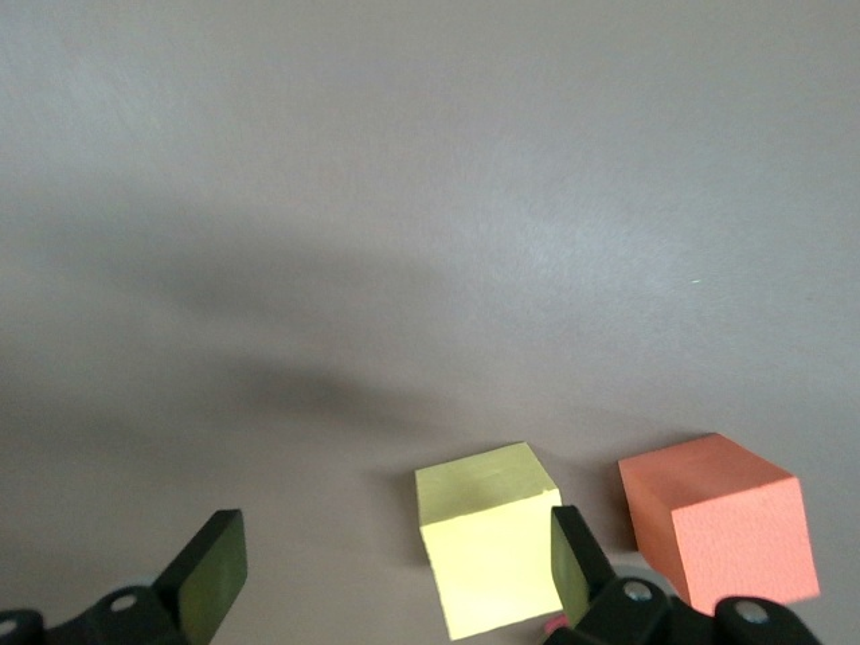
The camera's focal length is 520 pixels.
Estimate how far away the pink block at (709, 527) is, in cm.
25.8
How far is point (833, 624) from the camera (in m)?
0.311
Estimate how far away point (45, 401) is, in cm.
27.2
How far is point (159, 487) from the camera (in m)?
0.281
